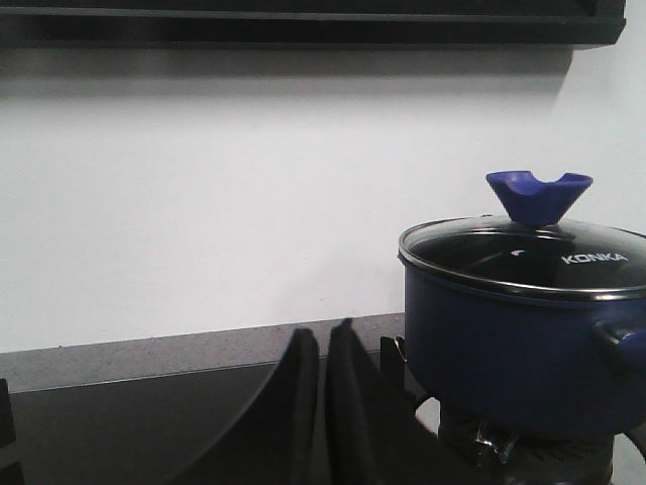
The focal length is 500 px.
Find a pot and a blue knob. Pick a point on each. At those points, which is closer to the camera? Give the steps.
Pot: pixel (526, 302), depth: about 25.1 cm
Blue knob: pixel (535, 202), depth: about 29.5 cm
Compare the depths: 25.1 < 29.5
Answer: pot
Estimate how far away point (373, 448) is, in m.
0.061
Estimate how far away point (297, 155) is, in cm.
53.9
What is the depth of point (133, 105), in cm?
49.7
